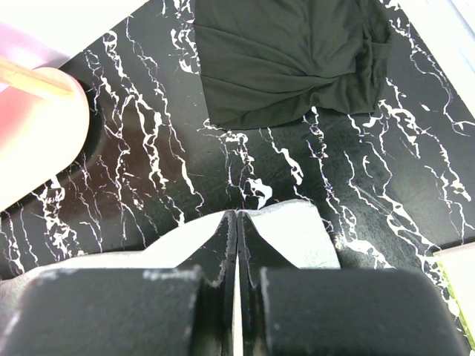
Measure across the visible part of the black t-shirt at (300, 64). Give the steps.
True span ≈ 23.0 cm
Edge pixels: (200, 64), (385, 64)
Span in the image = 385 − 200 = 185 px
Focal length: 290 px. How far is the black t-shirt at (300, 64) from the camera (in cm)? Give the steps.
Depth = focal length × true span / span in the image = 290 × 23.0 / 185 = 36.1 cm
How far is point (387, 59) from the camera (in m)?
0.354
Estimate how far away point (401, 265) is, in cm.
33.7
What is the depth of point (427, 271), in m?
0.329
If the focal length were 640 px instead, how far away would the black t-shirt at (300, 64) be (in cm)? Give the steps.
Depth = focal length × true span / span in the image = 640 × 23.0 / 185 = 79.6 cm
